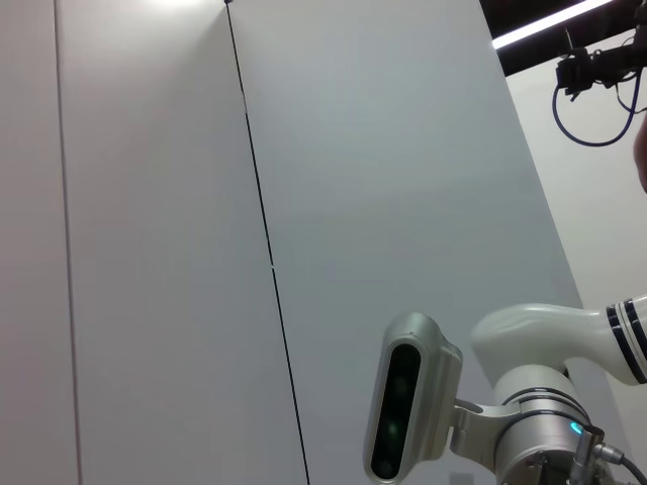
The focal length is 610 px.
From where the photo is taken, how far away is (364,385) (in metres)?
0.824

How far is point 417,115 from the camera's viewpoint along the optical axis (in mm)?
865

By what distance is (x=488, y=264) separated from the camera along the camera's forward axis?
799 mm

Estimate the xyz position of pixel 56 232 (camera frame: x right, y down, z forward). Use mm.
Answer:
(-231, -11, 550)

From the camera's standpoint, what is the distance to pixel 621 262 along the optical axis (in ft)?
5.668

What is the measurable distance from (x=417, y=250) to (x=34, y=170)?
19.04 inches

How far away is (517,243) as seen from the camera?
79.3 centimetres

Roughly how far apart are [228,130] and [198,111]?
0.073 m

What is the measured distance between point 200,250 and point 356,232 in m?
0.229

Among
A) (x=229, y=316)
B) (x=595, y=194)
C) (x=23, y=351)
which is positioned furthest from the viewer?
(x=595, y=194)

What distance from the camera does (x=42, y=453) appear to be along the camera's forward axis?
465 millimetres

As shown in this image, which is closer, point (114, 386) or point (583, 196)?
point (114, 386)

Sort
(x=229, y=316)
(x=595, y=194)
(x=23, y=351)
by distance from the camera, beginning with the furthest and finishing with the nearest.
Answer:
(x=595, y=194), (x=229, y=316), (x=23, y=351)

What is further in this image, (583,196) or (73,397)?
(583,196)

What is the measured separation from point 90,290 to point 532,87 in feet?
5.445

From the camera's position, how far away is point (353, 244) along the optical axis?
862 mm

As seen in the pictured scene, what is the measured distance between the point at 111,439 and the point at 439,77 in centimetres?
62.5

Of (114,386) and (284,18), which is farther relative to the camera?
(284,18)

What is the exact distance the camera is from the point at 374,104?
2.913 feet

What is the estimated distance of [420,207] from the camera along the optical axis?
0.842m

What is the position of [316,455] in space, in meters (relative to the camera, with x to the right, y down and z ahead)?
(0.000, 0.279, 0.821)

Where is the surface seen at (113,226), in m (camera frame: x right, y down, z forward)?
(-0.204, -0.018, 0.623)

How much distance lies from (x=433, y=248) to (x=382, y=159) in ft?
0.483
